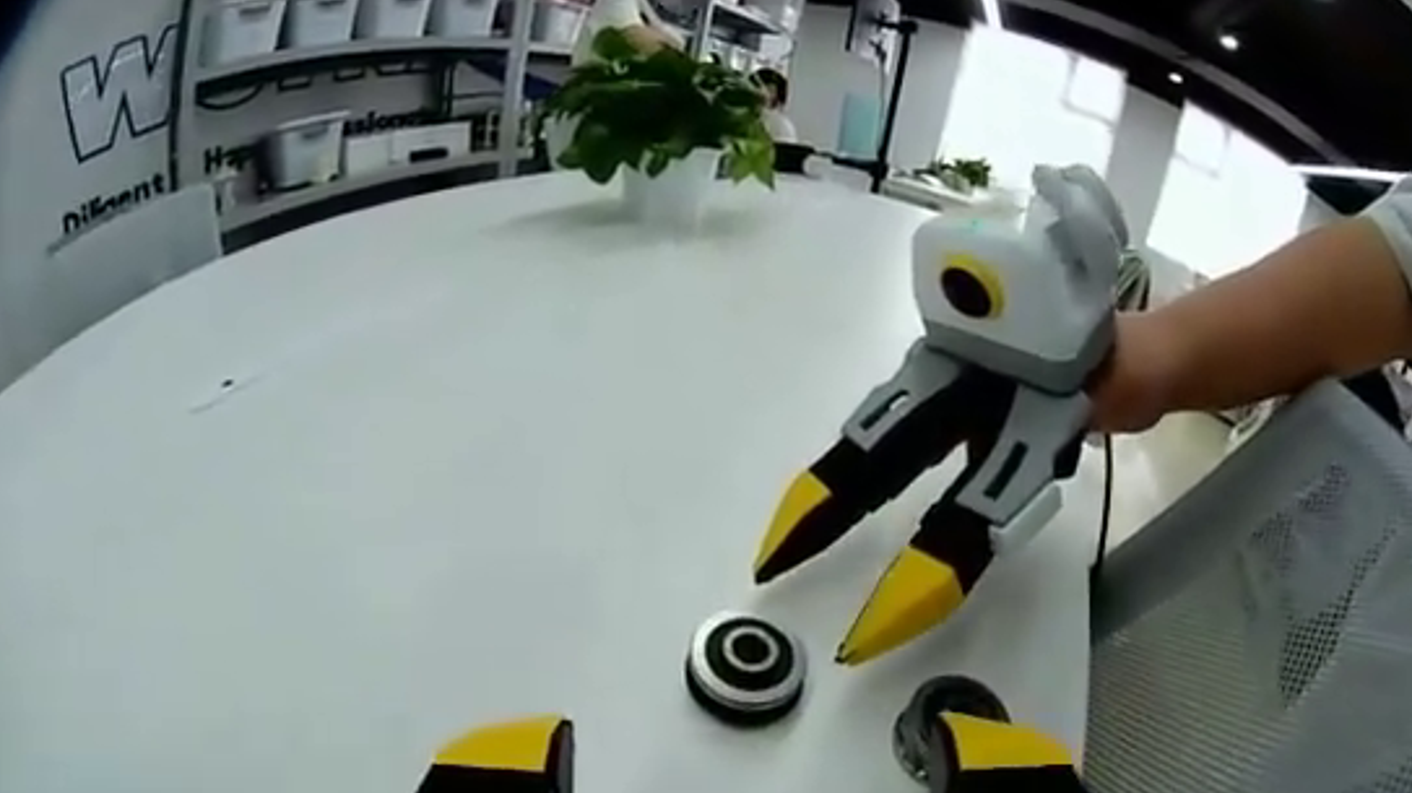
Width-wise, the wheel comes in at 40 millimeters.
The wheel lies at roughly 181 millimeters from the camera.
